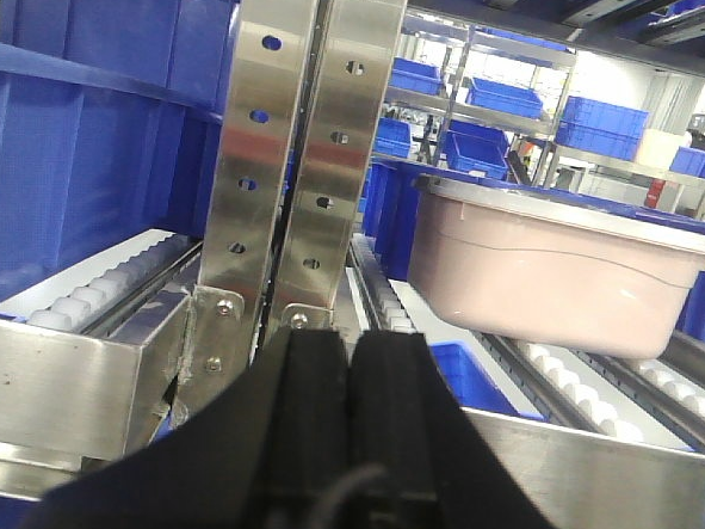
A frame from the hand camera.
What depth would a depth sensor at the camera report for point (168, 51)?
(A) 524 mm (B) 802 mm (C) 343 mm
(B)
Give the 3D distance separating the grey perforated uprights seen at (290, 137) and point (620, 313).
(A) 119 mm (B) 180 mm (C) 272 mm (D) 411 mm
(D)
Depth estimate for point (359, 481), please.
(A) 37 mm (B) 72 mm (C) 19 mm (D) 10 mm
(B)
